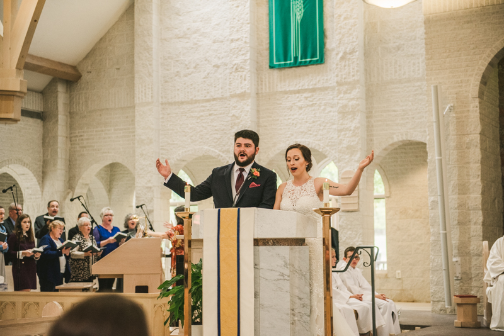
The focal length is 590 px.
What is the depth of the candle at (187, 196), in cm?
349.3
